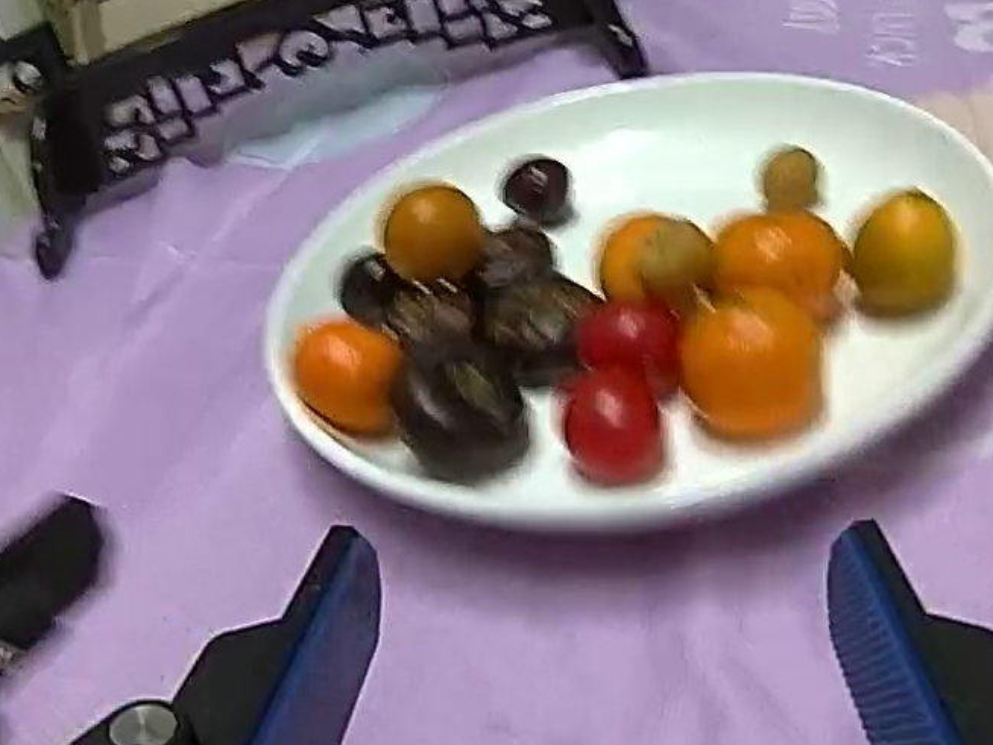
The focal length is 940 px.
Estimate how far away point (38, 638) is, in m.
0.12
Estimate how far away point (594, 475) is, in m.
0.25
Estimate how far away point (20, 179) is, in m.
1.34
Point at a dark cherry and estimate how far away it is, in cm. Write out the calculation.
Location: (457, 401)
Endpoints: (398, 432), (519, 388)
Size in pixels = √((519 − 398)² + (432 − 388)²) = 129 px
True size ≈ 3.7 cm
Distance = focal length × true size / size in pixels = 940 × 3.7 / 129 = 27.0 cm
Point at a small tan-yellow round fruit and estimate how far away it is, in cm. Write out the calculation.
Location: (905, 251)
Endpoints: (904, 190), (904, 314)
Size in pixels = 314 − 190 = 124 px
True size ≈ 3.9 cm
Distance = focal length × true size / size in pixels = 940 × 3.9 / 124 = 29.6 cm
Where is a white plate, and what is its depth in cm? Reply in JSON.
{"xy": [668, 140], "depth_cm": 41.1}
